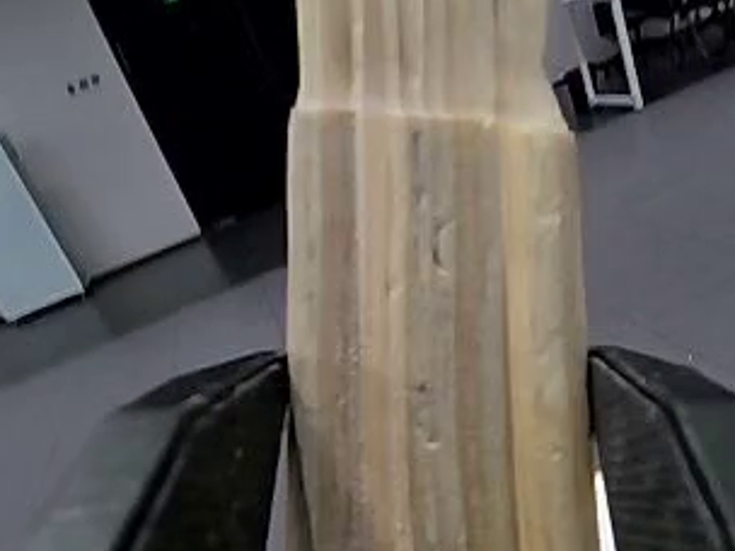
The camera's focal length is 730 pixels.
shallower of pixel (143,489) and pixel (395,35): Pixel (143,489).
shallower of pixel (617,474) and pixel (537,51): Pixel (617,474).
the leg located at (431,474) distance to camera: 9.0 cm.
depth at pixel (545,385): 9.2 cm.
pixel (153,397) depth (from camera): 8.0 cm.
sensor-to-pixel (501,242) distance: 9.8 cm.
